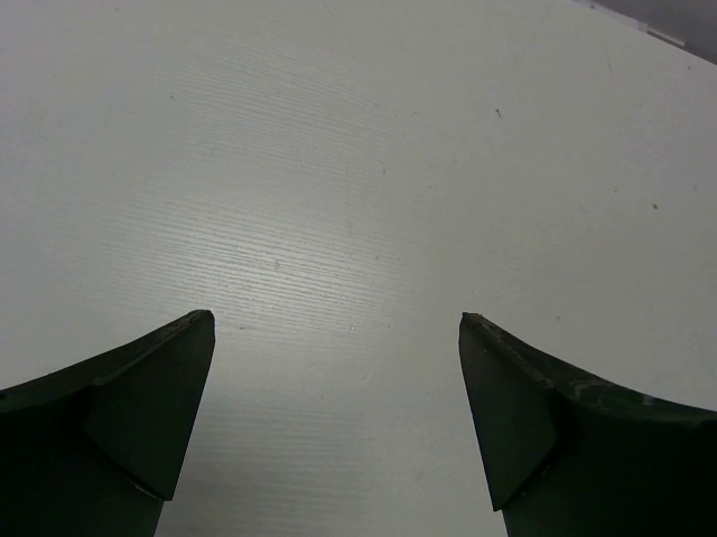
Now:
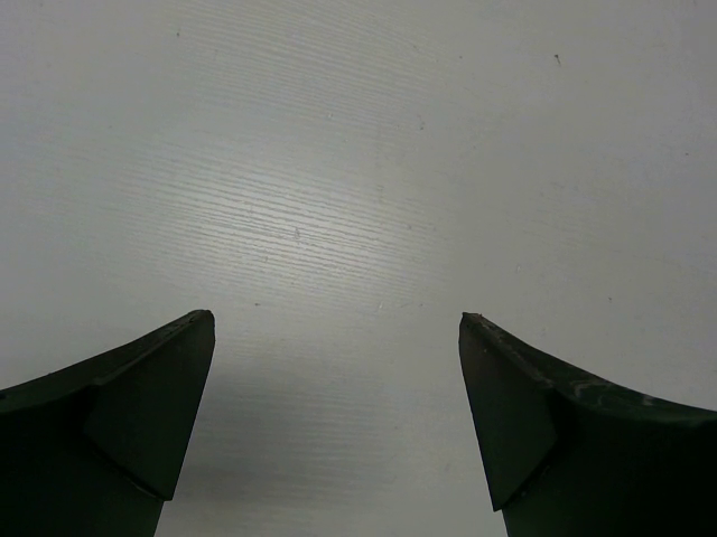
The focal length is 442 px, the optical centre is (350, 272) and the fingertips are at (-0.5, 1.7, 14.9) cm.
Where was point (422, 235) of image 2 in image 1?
[388, 264]
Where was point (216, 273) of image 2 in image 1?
[205, 300]
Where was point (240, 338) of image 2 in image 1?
[226, 359]
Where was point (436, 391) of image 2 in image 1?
[406, 403]
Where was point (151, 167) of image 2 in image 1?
[148, 208]
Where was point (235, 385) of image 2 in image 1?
[221, 402]
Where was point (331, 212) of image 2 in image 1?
[306, 245]
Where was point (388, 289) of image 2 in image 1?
[359, 312]
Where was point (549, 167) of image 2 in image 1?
[497, 203]
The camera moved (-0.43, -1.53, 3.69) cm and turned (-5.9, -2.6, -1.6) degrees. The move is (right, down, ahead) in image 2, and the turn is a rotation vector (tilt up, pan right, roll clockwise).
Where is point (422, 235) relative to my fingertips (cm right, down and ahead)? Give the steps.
Same point in image 1: (388, 264)
Lens distortion: small
With the camera's turn undone = (388, 264) rotated by (5.9, 2.6, 1.6) degrees = (410, 219)
Disparity in y = 219 - 235 = -16 px
Pixels from centre = 219 - 272 = -53 px
Depth = (focal length · move down - pixels from centre · move ahead) / disparity = (442 · (-1.53) - (-53) · 3.69) / (-16) = (-676.26 - (-195.57)) / (-16) = -480.69 / (-16) = 30.0 cm
Right of the camera = (x - centre x) · depth / focal length = (422 - 350) · 30.0 / 442 = 4.9 cm
Down from the camera = (y - centre y) · depth / focal length = (235 - 272) · 30.0 / 442 = -2.5 cm
From the fingertips = (right, down, depth) - fingertips = (4.9, -2.5, 30.0) - (-0.5, 1.7, 14.9) = (5.4, -4.2, 15.1) cm
If I closed now, would that point be between the fingertips? no
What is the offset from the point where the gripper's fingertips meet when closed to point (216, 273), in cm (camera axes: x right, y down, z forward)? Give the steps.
Same point in image 1: (205, 300)
Lens distortion: small
With the camera's turn undone = (205, 300) rotated by (5.9, 2.6, 1.6) degrees = (227, 251)
Disparity in y = 251 - 273 = -22 px
Pixels from centre = 251 - 272 = -21 px
Depth = (focal length · move down - pixels from centre · move ahead) / disparity = (442 · (-1.53) - (-21) · 3.69) / (-22) = (-676.26 - (-77.49)) / (-22) = -598.77 / (-22) = 27.2 cm
Right of the camera = (x - centre x) · depth / focal length = (216 - 350) · 27.2 / 442 = -8.2 cm
Down from the camera = (y - centre y) · depth / focal length = (273 - 272) · 27.2 / 442 = 0.1 cm
From the fingertips = (right, down, depth) - fingertips = (-8.2, 0.1, 27.2) - (-0.5, 1.7, 14.9) = (-7.7, -1.6, 12.3) cm
If I closed now, would that point be between the fingertips? no
